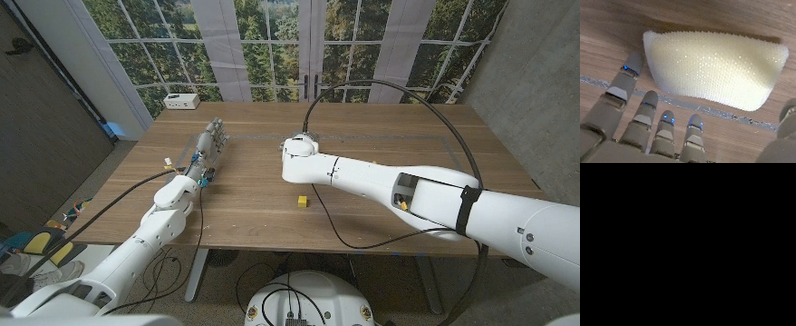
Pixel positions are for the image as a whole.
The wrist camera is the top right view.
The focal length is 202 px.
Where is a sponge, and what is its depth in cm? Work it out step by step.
Position in the image: (716, 67)
Edges: (645, 53), (776, 80)
Apparent span = √((776 − 645)² + (80 − 53)²) = 134 px
True span ≈ 10.5 cm
Distance from the camera = focal length × true span ÷ apparent span = 202 × 10.5 ÷ 134 = 15.8 cm
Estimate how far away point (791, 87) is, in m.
0.196
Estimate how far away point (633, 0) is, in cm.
14.2
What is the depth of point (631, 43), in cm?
18.2
